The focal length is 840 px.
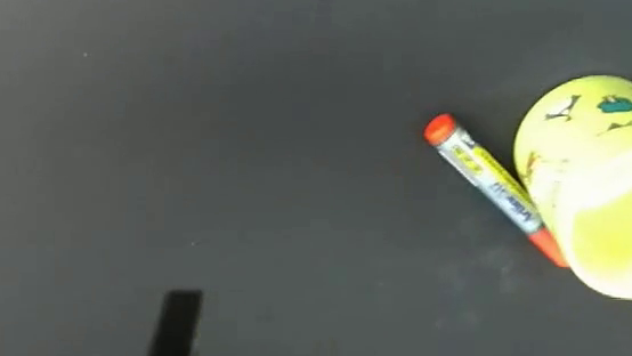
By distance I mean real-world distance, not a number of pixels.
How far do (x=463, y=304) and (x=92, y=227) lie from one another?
240mm

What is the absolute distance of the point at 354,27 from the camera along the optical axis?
0.458 meters

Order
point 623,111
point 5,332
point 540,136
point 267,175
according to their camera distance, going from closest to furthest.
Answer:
point 623,111
point 540,136
point 267,175
point 5,332

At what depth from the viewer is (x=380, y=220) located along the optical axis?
1.679ft

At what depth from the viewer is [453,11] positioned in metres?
0.457

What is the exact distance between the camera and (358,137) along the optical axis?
486 millimetres

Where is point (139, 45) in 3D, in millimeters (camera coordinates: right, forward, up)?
(-96, 453, 72)

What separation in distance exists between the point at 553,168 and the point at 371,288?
0.152 metres

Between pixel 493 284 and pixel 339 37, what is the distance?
0.633ft

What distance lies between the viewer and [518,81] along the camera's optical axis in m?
0.477

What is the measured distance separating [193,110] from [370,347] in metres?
0.202

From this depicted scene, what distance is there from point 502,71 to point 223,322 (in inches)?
9.16

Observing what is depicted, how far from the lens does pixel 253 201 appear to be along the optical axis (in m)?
0.500

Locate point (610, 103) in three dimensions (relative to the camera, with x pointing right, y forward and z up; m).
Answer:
(0.151, 0.440, 0.038)

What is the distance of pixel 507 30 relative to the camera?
18.26 inches

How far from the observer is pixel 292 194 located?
1.641ft

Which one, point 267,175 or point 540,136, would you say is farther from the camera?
point 267,175

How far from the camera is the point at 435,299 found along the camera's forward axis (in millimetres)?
541

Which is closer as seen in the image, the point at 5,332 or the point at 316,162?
the point at 316,162

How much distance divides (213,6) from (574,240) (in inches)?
8.81

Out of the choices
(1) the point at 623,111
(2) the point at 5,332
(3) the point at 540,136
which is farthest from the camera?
(2) the point at 5,332

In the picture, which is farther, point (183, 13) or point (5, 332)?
point (5, 332)

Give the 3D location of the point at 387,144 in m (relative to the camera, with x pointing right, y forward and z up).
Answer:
(0.041, 0.489, 0.019)
